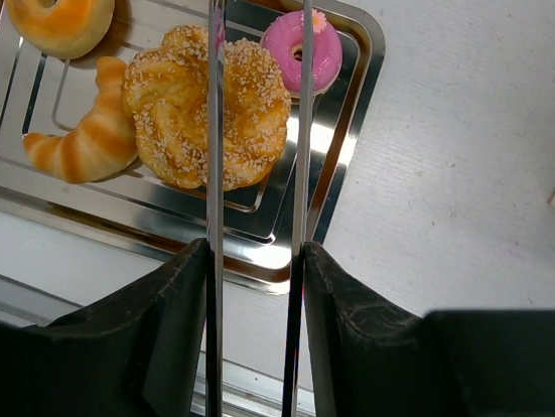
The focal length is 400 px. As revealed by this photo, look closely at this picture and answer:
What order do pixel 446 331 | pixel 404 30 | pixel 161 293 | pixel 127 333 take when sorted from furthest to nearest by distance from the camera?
pixel 404 30 > pixel 161 293 > pixel 127 333 > pixel 446 331

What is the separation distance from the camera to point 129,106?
0.267 m

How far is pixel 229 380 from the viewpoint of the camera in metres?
0.380

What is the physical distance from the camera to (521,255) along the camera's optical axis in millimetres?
368

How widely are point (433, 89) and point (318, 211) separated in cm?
14.9

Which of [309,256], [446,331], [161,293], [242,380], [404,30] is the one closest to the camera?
[446,331]

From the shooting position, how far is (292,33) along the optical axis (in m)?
0.313

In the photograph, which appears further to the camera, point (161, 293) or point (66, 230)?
point (66, 230)

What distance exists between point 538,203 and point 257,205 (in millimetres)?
258

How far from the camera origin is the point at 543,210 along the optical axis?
364mm

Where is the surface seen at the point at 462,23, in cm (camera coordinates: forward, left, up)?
(34.7, -16.3, 16.3)

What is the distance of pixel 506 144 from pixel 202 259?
12.83 inches

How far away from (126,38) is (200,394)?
12.94 inches

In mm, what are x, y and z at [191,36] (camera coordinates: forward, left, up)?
(264, 58, 116)

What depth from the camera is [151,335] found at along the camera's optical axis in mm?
86

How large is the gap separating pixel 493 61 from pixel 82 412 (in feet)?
1.310

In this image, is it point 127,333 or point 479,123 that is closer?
point 127,333

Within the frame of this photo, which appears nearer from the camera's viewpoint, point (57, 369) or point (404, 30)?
point (57, 369)

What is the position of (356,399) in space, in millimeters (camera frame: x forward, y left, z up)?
(67, -13, -32)

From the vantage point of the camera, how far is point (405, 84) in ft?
1.151

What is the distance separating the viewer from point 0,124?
34.6 centimetres

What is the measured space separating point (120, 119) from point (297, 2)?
0.589ft

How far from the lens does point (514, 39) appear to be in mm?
349
